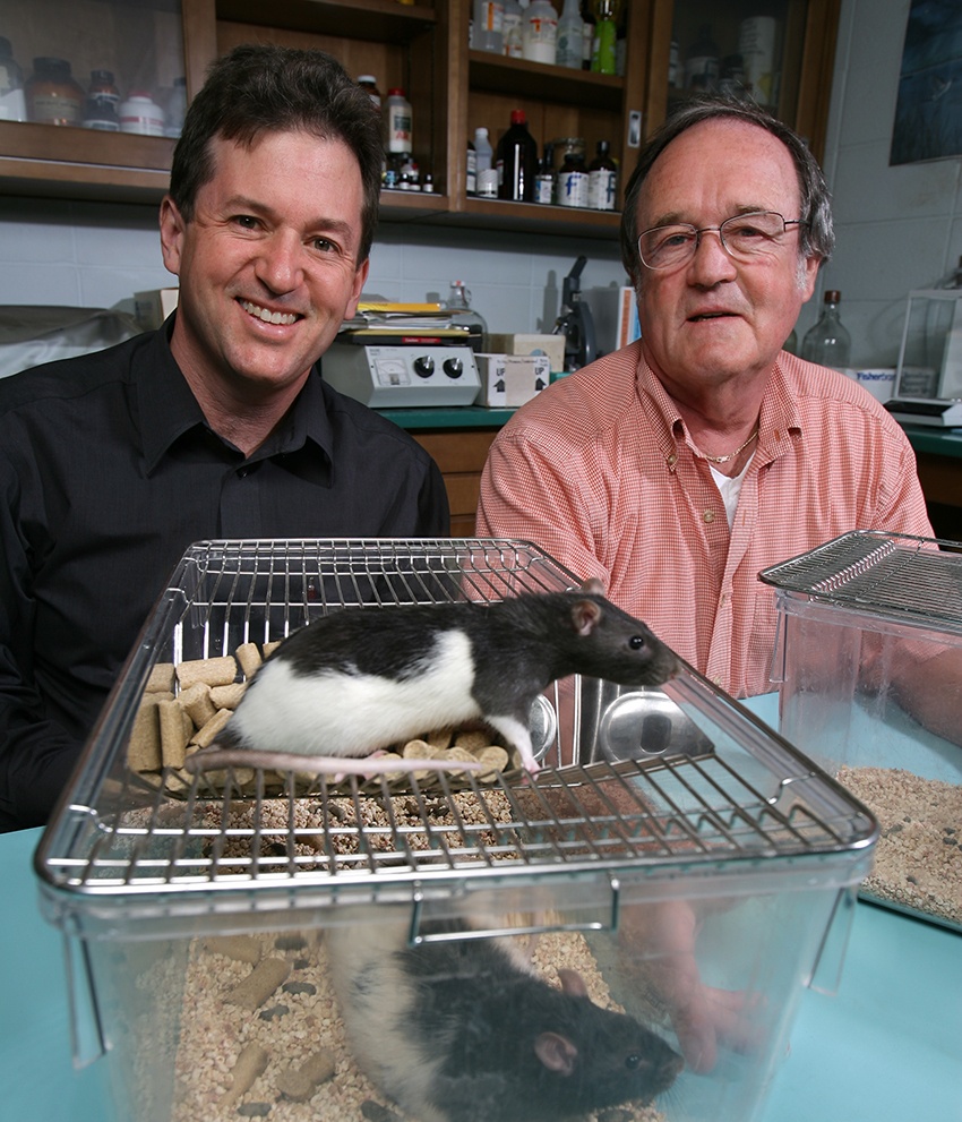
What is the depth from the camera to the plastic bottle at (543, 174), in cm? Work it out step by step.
Edge pixels: (546, 143), (546, 204)
Physical size parallel to the image plane ≈ 23.8 cm
Apparent size = 204 - 143 = 61 px
Focal length ≈ 870 px
Distance from the camera = focal length * physical size / apparent size = 870 * 23.8 / 61 = 339.4 cm
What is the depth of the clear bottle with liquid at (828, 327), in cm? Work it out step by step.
Edge pixels: (838, 290), (823, 366)
Physical size parallel to the image plane ≈ 35.1 cm
Apparent size = sqrt((838 - 823)^2 + (366 - 290)^2) = 77 px
Distance from the camera = focal length * physical size / apparent size = 870 * 35.1 / 77 = 396.6 cm
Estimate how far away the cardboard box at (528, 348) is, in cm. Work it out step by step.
Edge pixels: (483, 349), (564, 353)
Physical size parallel to the image plane ≈ 30.0 cm
Apparent size = sqrt((564 - 483)^2 + (353 - 349)^2) = 81 px
Distance from the camera = focal length * physical size / apparent size = 870 * 30.0 / 81 = 322.2 cm
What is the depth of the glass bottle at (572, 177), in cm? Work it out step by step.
Edge pixels: (572, 152), (572, 207)
Physical size parallel to the image plane ≈ 21.6 cm
Apparent size = 207 - 152 = 55 px
Distance from the camera = focal length * physical size / apparent size = 870 * 21.6 / 55 = 341.7 cm
